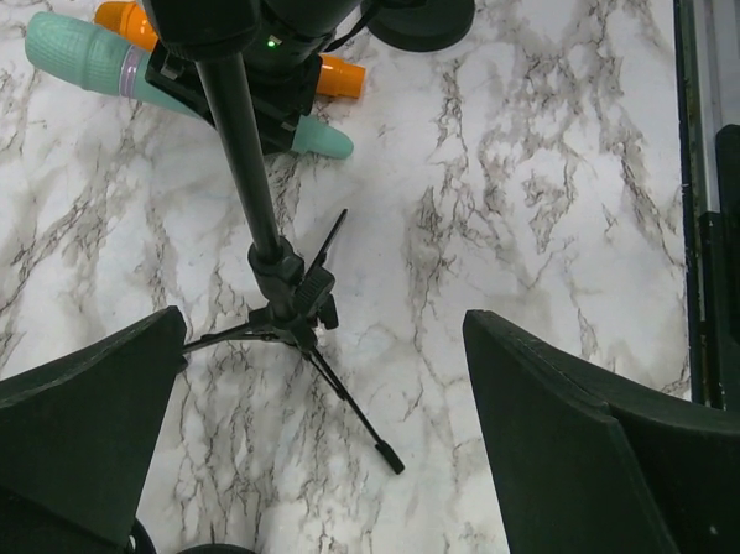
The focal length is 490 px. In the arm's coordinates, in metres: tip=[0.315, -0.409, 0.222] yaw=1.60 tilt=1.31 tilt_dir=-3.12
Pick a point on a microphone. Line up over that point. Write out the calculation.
Microphone: pixel (78, 52)
Where the gripper would land: (336, 414)
Offset right in the image ≈ -0.172 m
Offset up in the image ≈ 0.219 m
Image right, in the arm's axes = (cos(yaw), sin(yaw)) = (cos(1.60), sin(1.60)) = (-0.029, 1.000)
Image up, in the arm's axes = (-sin(yaw), cos(yaw)) = (-1.000, -0.029)
Move = offset right × image right + offset up × image up = -0.172 × (-0.029, 1.000) + 0.219 × (-1.000, -0.029) = (-0.214, -0.178) m
New position = tip + move = (0.315, -0.409) + (-0.214, -0.178) = (0.101, -0.587) m
Length of the move = √((-0.214)² + (-0.178)²) = 0.278 m
Lined up before moving (within 0.02 m)? 0.278 ≥ 0.02, so no
